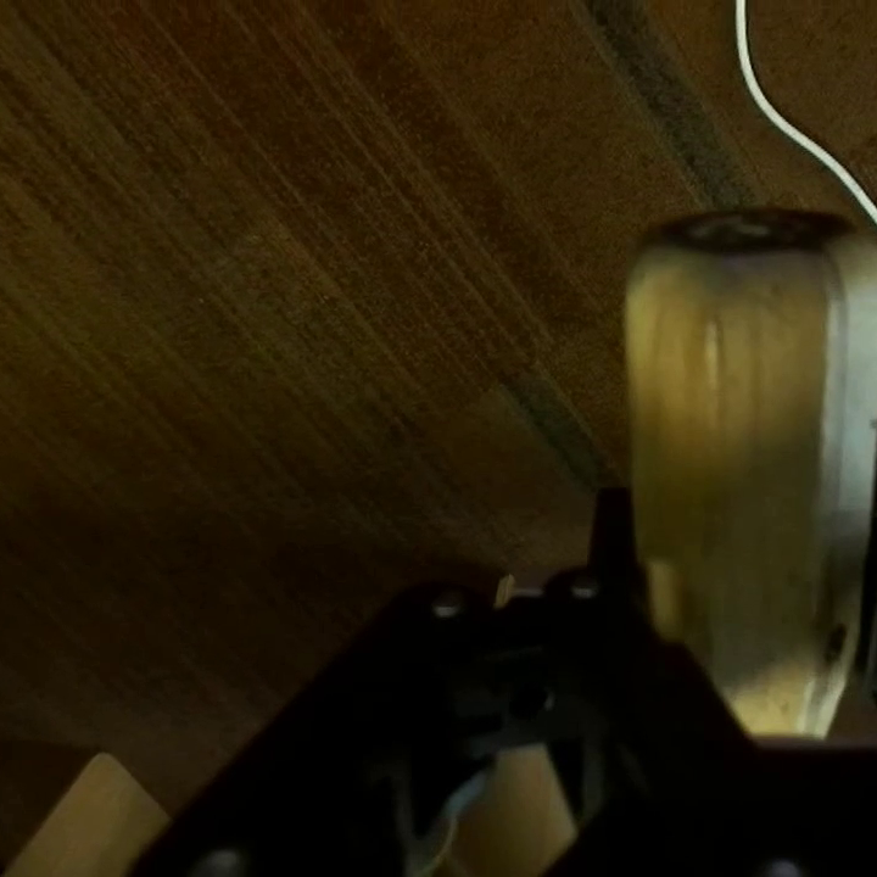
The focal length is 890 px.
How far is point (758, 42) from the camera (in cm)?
89.6
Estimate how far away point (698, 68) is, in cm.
90.7
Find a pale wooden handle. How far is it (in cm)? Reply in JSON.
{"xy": [730, 366], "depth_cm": 12.2}
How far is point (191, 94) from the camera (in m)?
0.920
